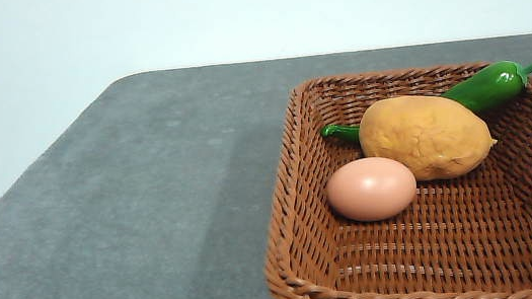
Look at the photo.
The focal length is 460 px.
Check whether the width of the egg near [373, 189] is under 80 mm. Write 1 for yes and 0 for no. 1
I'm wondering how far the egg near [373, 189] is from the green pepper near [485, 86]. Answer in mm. 143
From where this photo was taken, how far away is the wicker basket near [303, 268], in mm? 240
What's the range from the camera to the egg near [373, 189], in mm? 296
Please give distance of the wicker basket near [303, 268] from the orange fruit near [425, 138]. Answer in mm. 142
